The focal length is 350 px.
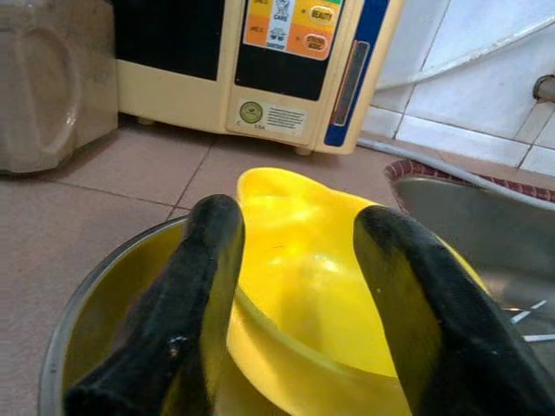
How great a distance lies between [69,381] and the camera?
105 millimetres

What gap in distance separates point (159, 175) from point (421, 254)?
235 mm

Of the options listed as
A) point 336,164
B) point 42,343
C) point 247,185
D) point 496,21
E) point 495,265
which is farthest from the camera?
point 495,265

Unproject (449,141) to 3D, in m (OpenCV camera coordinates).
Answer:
(0.242, -0.094, 0.489)

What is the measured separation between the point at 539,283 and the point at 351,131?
0.40 m

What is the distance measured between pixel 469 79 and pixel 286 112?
296 millimetres

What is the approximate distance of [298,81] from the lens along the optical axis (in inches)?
11.23

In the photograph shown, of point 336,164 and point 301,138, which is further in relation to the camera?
point 336,164

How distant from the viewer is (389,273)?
0.277ft

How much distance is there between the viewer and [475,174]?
44.1 cm

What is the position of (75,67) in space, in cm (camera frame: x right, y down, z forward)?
(-12.9, -9.0, 21.9)

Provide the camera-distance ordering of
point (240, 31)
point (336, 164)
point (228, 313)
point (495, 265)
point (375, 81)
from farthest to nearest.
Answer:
point (495, 265), point (336, 164), point (375, 81), point (240, 31), point (228, 313)

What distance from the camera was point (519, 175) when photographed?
0.48 meters

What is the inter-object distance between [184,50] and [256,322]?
0.784ft

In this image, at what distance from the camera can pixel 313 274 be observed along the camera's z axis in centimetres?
18.6

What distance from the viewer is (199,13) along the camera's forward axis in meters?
0.26

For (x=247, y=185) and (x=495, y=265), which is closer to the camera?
(x=247, y=185)

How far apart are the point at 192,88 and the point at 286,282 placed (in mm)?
190

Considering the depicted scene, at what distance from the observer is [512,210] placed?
43.6cm

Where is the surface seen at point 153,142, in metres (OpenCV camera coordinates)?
(-0.113, -0.059, 0.312)

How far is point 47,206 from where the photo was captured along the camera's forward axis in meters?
0.21

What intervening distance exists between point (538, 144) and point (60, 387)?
60.3cm

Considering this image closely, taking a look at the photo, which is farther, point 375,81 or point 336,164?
point 336,164
